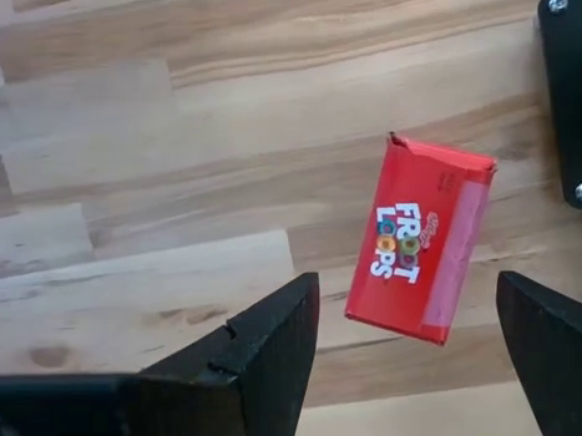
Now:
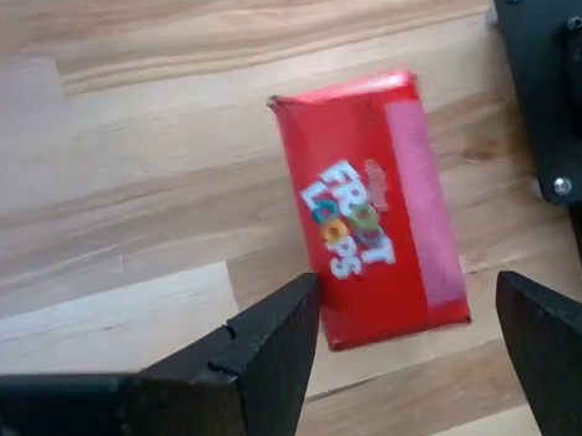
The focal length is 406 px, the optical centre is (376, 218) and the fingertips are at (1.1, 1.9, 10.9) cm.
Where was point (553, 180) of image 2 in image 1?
[576, 185]
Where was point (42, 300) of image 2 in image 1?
[154, 246]
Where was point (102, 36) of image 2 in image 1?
[201, 40]
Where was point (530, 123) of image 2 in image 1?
[560, 132]
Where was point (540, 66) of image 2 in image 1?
[576, 76]
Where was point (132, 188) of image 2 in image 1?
[217, 165]
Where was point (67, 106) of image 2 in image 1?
[174, 97]
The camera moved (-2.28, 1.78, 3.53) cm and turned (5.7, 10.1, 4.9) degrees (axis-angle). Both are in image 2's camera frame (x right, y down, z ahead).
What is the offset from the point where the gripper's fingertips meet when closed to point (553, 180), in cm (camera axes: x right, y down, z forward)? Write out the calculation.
In image 1: (576, 185)
Lens distortion: small
With the camera's turn undone = (576, 185) rotated by (-5.7, -10.1, -4.9) degrees = (491, 214)
Disparity in x = 491 - 553 = -62 px
Pixels from centre = 491 - 376 = 115 px
Depth = (focal length * move right - pixels from centre * move ahead) / disparity = (406 * (-2.28) - 115 * 3.53) / (-62) = (-925.68 - 405.95) / (-62) = -1331.63 / (-62) = 21.5 cm
Right of the camera = (x - centre x) * depth / focal length = (553 - 376) * 21.5 / 406 = 9.4 cm
Down from the camera = (y - centre y) * depth / focal length = (180 - 218) * 21.5 / 406 = -2.0 cm
Offset = (right, down, depth) - fingertips = (9.4, -2.0, 21.5) - (1.1, 1.9, 10.9) = (8.3, -3.9, 10.6) cm
Between the fingers? no
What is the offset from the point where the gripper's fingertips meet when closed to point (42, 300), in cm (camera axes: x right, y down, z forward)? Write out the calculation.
In image 1: (154, 246)
Lens distortion: small
With the camera's turn undone = (154, 246) rotated by (-5.7, -10.1, -4.9) degrees = (51, 318)
Disparity in y = 318 - 300 = 18 px
Pixels from centre = 318 - 218 = 100 px
Depth = (focal length * move down - pixels from centre * move ahead) / disparity = (406 * 1.78 - 100 * 3.53) / 18 = (722.68 - 353) / 18 = 369.68 / 18 = 20.5 cm
Right of the camera ≈ -17.1 cm
Down from the camera ≈ 4.3 cm
Offset = (right, down, depth) - fingertips = (-17.1, 4.3, 20.5) - (1.1, 1.9, 10.9) = (-18.2, 2.4, 9.6) cm
Between the fingers? no
